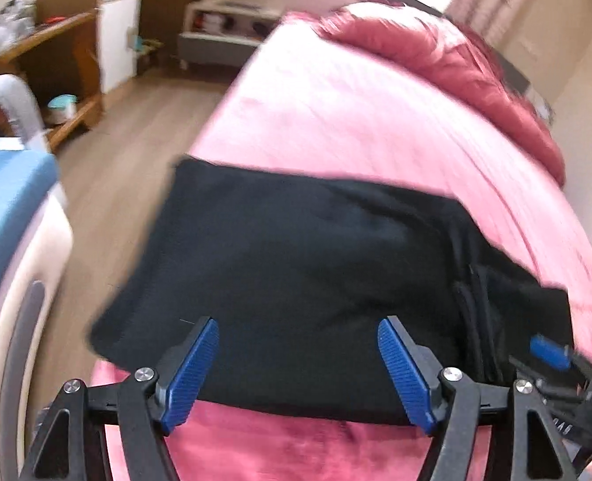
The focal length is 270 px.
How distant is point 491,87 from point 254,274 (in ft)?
4.66

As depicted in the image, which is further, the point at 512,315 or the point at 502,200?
the point at 502,200

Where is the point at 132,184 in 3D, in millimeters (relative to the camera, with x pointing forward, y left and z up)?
(818, 574, 200)

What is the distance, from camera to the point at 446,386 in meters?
0.06

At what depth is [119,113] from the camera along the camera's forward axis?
1.01 m

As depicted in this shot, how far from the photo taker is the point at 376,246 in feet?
0.80

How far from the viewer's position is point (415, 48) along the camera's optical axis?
0.83 m

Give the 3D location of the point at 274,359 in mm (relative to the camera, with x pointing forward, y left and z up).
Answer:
(179, 15, -84)

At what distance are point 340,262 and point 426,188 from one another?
24.9 centimetres

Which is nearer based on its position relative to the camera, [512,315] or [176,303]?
[176,303]

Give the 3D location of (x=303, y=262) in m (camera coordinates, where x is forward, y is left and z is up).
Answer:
(0.224, -0.006, -0.018)

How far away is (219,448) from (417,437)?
170mm

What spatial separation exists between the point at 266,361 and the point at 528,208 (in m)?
0.77

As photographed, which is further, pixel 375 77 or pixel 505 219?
pixel 375 77

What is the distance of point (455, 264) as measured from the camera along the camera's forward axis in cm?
26.6

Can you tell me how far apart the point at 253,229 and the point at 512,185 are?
74.2 centimetres

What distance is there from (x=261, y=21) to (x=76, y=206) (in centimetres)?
147.0

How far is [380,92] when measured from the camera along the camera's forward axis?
1.947 feet

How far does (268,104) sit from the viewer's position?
1.355ft

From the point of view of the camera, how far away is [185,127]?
1.06 meters

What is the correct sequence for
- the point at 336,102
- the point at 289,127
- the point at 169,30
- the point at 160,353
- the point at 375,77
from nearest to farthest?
the point at 160,353 < the point at 289,127 < the point at 336,102 < the point at 375,77 < the point at 169,30

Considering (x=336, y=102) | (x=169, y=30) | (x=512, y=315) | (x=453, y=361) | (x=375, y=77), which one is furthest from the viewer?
(x=169, y=30)

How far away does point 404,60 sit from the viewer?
873mm
